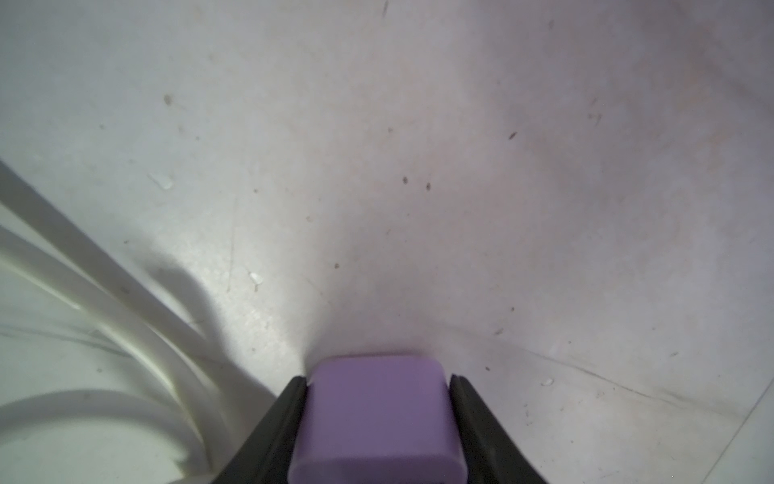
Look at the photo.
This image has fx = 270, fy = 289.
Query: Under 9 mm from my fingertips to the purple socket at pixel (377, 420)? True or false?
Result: False
